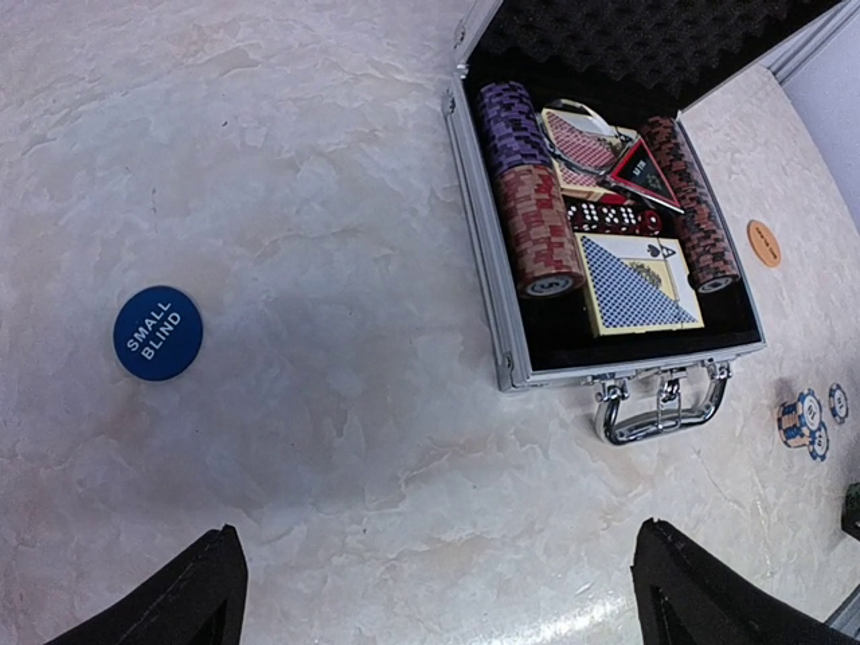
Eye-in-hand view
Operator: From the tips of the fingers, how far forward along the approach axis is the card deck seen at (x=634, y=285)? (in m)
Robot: 0.188 metres
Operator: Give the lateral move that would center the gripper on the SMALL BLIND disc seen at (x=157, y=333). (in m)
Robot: 0.137 metres to the left
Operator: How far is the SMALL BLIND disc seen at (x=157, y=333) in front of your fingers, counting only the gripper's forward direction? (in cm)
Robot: 12.5 centimetres
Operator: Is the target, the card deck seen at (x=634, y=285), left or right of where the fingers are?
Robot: right
